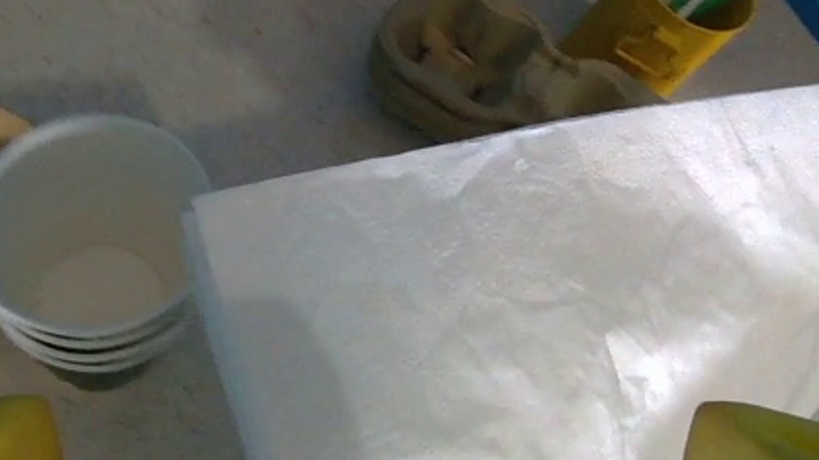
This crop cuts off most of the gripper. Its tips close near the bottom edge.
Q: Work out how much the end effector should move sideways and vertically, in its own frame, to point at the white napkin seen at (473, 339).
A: right 2.0 cm and down 2.7 cm
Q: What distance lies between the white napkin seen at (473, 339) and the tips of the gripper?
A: ~6.2 cm
